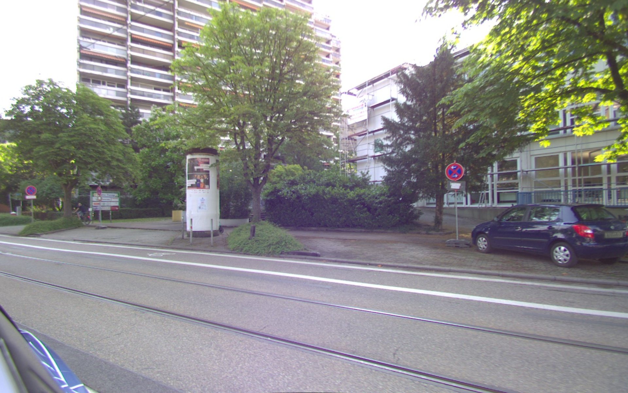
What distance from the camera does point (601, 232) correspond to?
719 centimetres

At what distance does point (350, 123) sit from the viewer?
14.4 metres

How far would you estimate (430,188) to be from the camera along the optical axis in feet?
50.1

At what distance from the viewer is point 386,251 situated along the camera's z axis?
9.99 m

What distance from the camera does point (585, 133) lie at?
55.6 ft

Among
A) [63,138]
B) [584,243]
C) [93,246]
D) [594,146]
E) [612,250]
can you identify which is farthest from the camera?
[63,138]

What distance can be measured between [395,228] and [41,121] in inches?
892

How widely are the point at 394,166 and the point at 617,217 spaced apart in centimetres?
1875

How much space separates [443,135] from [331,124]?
441 cm

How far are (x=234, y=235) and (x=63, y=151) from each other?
58.5 ft

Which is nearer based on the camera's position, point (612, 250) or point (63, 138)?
point (612, 250)

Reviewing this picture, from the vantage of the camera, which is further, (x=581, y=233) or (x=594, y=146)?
(x=594, y=146)

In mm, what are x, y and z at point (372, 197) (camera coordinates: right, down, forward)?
(3173, 102, 16349)

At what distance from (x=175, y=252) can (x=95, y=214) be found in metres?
21.7

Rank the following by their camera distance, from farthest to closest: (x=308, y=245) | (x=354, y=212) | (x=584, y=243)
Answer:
1. (x=354, y=212)
2. (x=308, y=245)
3. (x=584, y=243)

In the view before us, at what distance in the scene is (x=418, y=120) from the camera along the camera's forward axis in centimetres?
1455

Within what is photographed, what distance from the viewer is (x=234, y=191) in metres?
20.3

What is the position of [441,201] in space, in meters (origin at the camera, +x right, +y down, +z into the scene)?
(9.79, 0.47, 24.11)

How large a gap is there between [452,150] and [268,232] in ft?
26.2

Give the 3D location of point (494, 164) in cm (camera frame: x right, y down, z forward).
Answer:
(776, -127, 1367)

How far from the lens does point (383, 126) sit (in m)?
26.3

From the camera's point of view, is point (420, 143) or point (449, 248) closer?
point (449, 248)

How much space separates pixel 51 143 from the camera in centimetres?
2052
